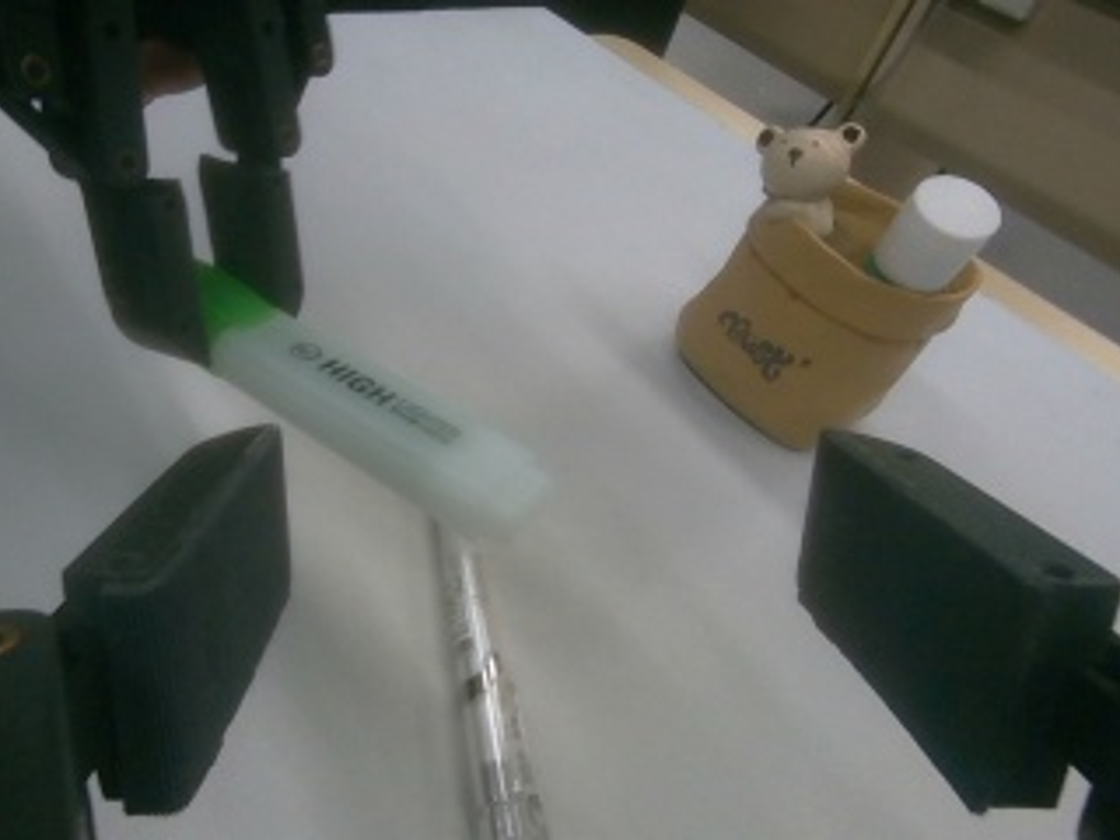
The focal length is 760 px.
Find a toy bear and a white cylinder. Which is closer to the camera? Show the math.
Toy bear: at (803, 152), depth ≈ 24.9 cm
White cylinder: at (946, 218), depth ≈ 22.3 cm
Compare the depths: 22.3 < 24.9
Closer to the camera: white cylinder
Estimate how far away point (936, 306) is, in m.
0.243
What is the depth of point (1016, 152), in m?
1.400
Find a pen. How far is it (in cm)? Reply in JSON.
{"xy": [505, 792], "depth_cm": 17.6}
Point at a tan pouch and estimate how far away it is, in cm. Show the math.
Location: (803, 334)
Opposite edges: (736, 246), (901, 371)
Apparent size = √((901 - 736)² + (371 - 246)²) = 207 px
Real size ≈ 7.2 cm
Distance = focal length × real size / apparent size = 760 × 7.2 / 207 = 26.4 cm
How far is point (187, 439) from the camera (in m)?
0.237
